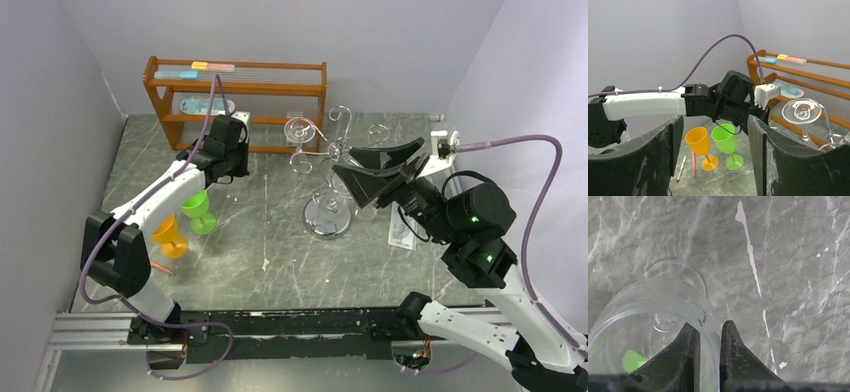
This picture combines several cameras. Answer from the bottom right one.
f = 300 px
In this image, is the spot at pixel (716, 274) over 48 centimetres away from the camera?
no
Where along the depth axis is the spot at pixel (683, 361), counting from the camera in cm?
Somewhere near 9.0 centimetres.
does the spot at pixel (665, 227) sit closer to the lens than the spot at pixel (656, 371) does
no
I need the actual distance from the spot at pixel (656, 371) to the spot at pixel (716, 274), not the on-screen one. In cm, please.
Close to 22.2 centimetres.
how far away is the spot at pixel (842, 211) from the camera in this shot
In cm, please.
The spot at pixel (842, 211) sits about 30.0 centimetres away.
